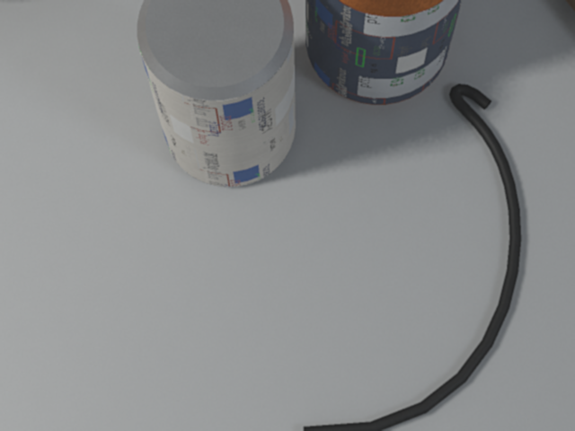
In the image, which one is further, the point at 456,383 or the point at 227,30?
the point at 456,383

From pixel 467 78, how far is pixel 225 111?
16.8cm

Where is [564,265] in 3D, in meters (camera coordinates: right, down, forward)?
(0.135, 0.024, 0.637)

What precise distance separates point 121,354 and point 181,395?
36mm

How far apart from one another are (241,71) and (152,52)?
1.49 inches

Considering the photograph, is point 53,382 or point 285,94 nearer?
point 285,94

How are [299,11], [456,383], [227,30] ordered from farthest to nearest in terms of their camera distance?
[299,11] → [456,383] → [227,30]

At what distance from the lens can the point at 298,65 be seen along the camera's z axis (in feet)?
2.198

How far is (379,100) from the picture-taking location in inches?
25.68

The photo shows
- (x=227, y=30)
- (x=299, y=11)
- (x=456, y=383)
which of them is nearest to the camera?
(x=227, y=30)

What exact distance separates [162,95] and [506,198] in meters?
0.188

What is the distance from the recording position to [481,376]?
0.621 metres

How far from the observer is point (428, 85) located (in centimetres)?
66.0

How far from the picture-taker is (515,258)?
63.2cm

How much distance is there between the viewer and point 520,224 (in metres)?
0.639

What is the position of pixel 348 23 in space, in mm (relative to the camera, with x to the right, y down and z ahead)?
(27, -85, 580)

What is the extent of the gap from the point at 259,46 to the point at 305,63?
132 mm

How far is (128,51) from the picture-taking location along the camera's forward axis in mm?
673

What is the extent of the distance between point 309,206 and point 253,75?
0.412ft

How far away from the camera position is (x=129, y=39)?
67.6cm

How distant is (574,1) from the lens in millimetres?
661

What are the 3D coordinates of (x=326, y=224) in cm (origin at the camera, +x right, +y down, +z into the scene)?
(1.9, 0.5, 64.5)
